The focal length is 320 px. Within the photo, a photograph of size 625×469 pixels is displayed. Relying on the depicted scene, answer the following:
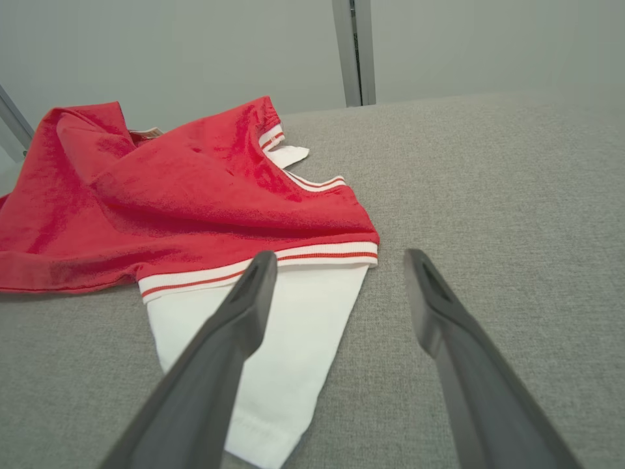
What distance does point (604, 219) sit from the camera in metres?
0.201

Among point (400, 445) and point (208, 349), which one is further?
point (400, 445)

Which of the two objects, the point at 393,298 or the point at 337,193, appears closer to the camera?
the point at 393,298

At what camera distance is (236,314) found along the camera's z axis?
0.082 m

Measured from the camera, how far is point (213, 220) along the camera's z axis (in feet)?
0.799

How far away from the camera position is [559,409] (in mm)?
134

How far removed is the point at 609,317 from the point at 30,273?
14.72 inches

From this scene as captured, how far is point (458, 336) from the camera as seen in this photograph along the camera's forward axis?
7.6 centimetres

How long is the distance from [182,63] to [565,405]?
916 mm

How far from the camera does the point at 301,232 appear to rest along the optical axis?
23.0 cm

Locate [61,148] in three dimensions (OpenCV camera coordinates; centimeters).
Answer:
(-25.1, -8.6, 32.6)

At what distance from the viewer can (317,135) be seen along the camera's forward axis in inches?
14.51

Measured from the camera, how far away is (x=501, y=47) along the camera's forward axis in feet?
2.112

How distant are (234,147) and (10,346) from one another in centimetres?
23.1

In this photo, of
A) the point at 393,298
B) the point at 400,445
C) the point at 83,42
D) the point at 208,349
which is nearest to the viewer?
the point at 208,349

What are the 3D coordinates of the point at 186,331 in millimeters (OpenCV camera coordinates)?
(-71, 54, 184)

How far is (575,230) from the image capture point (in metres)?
0.199

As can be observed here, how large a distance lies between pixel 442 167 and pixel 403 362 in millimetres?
177

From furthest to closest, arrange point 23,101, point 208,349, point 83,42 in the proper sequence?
point 23,101
point 83,42
point 208,349

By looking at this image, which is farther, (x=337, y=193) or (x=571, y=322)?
(x=337, y=193)

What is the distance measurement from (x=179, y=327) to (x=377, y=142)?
0.251m

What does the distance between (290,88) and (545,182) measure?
0.670 meters

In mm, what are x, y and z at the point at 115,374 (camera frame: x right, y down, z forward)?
(-120, 85, 198)
